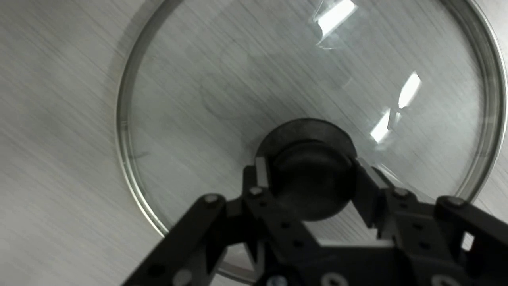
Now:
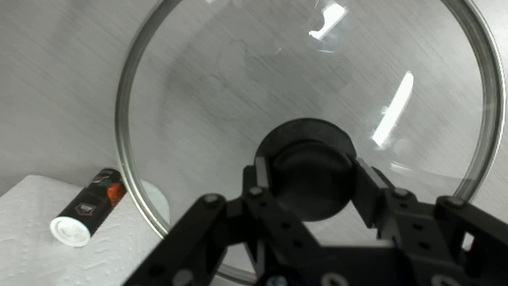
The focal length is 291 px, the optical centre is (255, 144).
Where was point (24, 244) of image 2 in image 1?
out of view
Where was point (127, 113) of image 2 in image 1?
moved
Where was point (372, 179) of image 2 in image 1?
on the gripper
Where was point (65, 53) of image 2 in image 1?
out of view
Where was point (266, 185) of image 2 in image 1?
on the gripper
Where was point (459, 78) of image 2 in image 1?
hidden
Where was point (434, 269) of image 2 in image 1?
on the gripper
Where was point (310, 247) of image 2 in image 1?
on the gripper
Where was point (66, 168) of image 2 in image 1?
out of view
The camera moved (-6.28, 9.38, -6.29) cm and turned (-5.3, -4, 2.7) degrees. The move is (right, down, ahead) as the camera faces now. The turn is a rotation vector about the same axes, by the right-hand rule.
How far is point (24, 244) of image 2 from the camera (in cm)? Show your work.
In image 1: out of view, so can't triangulate
Depth ≈ 28.6 cm
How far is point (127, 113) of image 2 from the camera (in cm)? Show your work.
In image 1: it moved, so can't triangulate
Depth ≈ 20.0 cm
